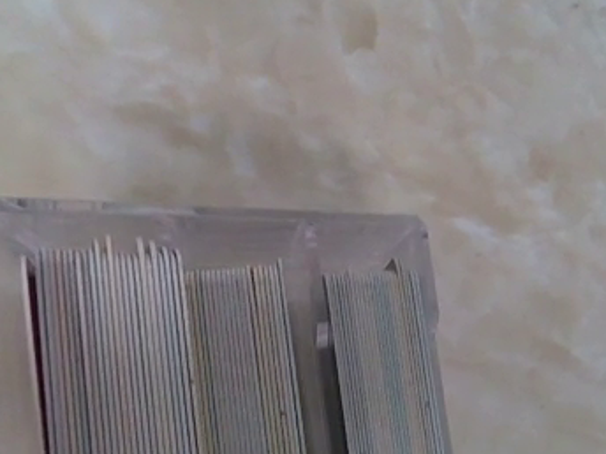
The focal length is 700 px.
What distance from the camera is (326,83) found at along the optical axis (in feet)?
0.720

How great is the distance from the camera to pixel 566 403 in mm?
228

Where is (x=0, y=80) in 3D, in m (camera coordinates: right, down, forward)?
(-0.077, -0.037, 0.176)

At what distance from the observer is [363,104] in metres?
0.223

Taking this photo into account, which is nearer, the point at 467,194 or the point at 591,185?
the point at 467,194

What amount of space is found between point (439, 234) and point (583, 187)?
2.75 inches

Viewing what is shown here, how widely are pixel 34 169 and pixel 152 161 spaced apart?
0.101 ft

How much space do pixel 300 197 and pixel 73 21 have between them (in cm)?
7.9

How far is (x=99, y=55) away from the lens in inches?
7.46

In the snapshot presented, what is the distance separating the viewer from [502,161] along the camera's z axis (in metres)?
0.243

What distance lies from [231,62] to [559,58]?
13.3cm

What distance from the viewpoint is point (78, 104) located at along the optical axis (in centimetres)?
18.3

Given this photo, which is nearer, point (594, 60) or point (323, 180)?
point (323, 180)

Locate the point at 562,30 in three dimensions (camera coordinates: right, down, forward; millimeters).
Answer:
(98, -74, 273)

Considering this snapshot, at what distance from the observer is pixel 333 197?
210mm

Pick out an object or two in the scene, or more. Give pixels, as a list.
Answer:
- clear stand [187, 229]

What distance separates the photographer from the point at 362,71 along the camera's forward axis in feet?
0.743

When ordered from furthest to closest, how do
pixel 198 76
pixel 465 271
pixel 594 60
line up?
pixel 594 60
pixel 465 271
pixel 198 76
